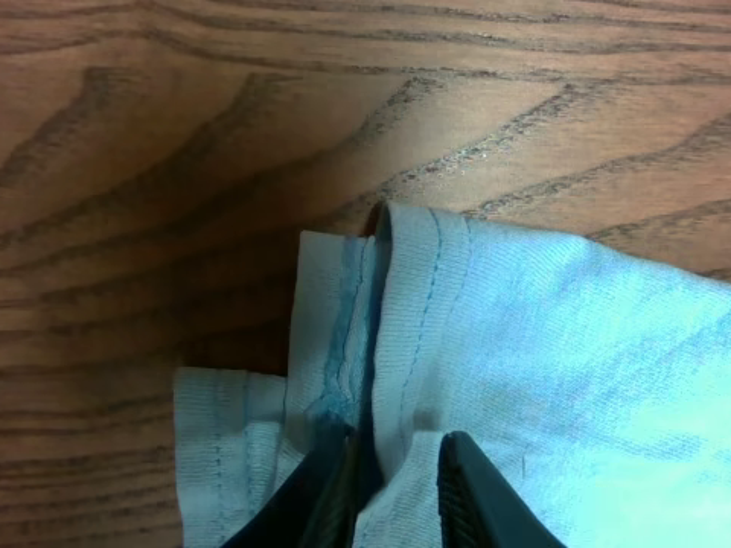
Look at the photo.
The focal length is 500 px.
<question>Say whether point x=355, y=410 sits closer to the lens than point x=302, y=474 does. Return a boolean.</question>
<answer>False</answer>
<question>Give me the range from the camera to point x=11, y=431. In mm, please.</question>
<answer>109 millimetres</answer>
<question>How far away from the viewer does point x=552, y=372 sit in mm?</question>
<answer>107 millimetres</answer>
